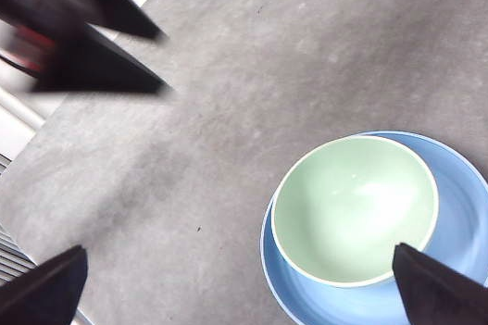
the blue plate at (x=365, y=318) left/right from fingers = Right: 4.0 inches
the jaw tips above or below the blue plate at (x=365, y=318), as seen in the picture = Above
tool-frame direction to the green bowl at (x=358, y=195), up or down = Down
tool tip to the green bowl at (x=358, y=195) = 11.7 inches
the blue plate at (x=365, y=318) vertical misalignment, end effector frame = Down: 6.8 inches
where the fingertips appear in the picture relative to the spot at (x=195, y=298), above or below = Above
